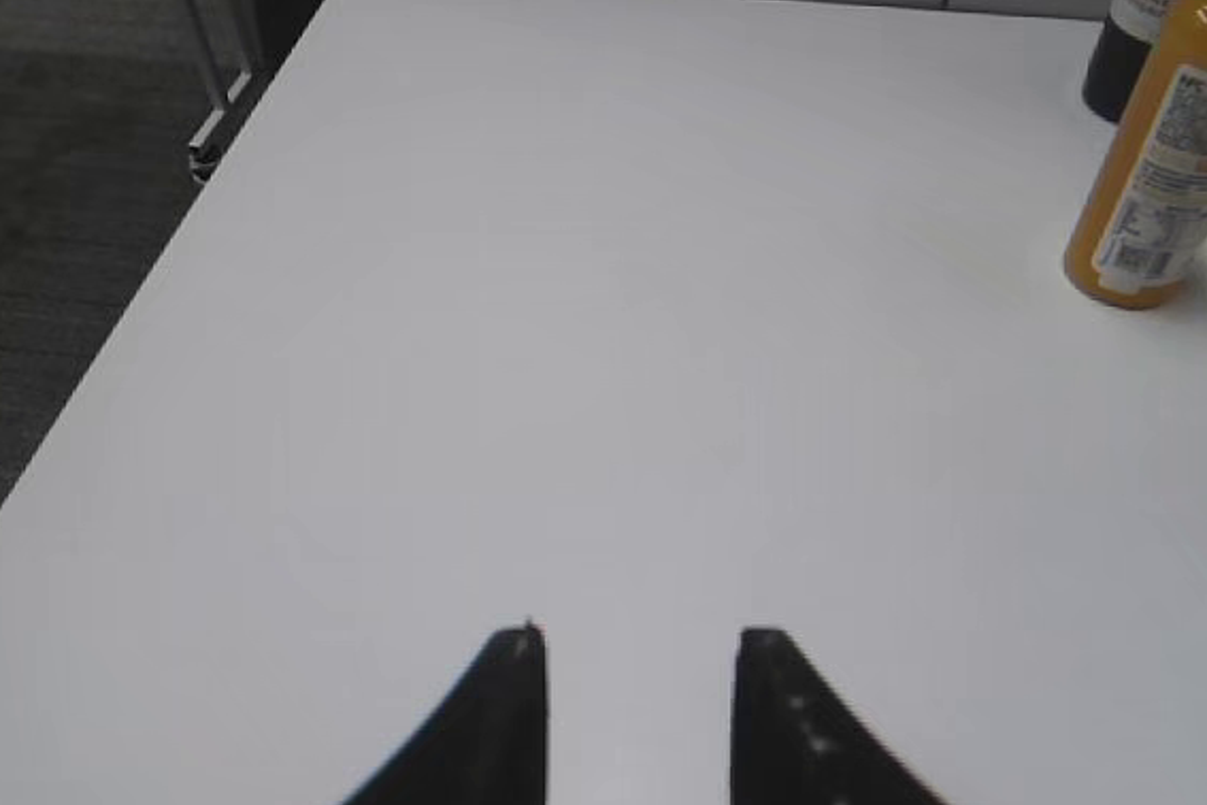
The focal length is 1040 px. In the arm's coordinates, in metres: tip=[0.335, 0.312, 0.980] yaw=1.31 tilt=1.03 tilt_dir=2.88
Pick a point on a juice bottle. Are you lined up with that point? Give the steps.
Juice bottle: pixel (1180, 145)
Going straight down, the gripper lands: below the picture
Offset right in the picture: about 0.219 m
Offset up in the picture: about 0.302 m
Picture right, in the arm's axes = (cos(yaw), sin(yaw)) = (cos(1.31), sin(1.31)) = (0.258, 0.966)
Picture up, in the arm's axes = (-sin(yaw), cos(yaw)) = (-0.966, 0.258)
Move = offset right * picture right + offset up * picture up = 0.219 * (0.258, 0.966) + 0.302 * (-0.966, 0.258) = (-0.235, 0.289) m
Goal = tip + move = (0.335, 0.312) + (-0.235, 0.289) = (0.100, 0.601) m
Distance to move = sqrt((-0.235)^2 + 0.289^2) = 0.372 m
Lined up (within 0.02 m)? 0.372 >= 0.02, so no
